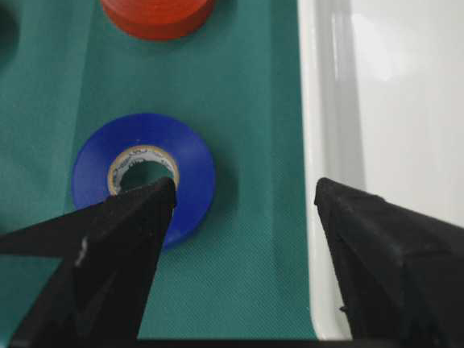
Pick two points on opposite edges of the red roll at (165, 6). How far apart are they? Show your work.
True span ≈ 6.6 cm
Edge pixels: (102, 6), (213, 6)
Span in pixels = 213 - 102 = 111 px
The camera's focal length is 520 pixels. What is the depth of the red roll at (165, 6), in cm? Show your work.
Distance from the camera = focal length * true span / span in pixels = 520 * 6.6 / 111 = 30.9 cm
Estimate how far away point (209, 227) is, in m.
0.29
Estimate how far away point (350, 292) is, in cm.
12.5
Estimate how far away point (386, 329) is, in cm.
11.6
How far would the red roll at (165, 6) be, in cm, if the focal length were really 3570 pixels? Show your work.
Distance from the camera = focal length * true span / span in pixels = 3570 * 6.6 / 111 = 212.3 cm
